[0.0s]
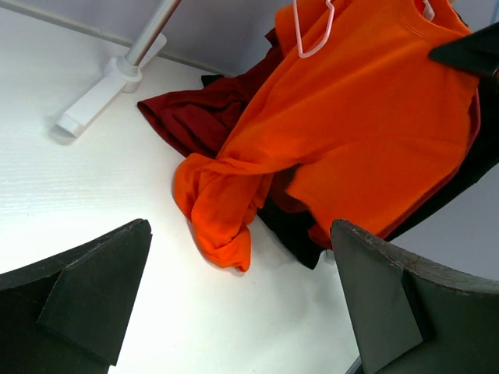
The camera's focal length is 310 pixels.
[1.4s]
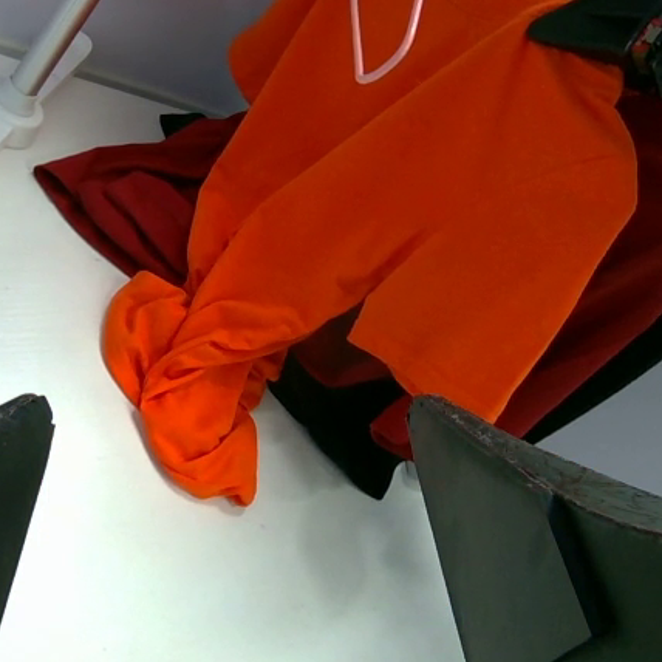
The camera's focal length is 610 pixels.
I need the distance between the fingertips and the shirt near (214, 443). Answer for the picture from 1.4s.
Looks like 12.7 inches.
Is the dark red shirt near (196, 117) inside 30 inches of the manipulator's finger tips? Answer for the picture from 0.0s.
yes
